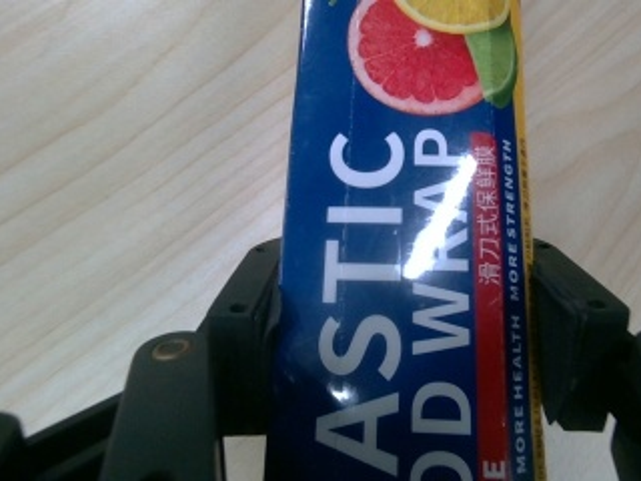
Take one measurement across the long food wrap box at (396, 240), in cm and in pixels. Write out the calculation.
Actual size ~ 4.8 cm
Endpoints: (283, 240), (529, 240)
Apparent size = 529 - 283 = 246 px
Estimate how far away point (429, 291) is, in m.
0.081
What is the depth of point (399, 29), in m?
0.096
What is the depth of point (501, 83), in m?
0.092
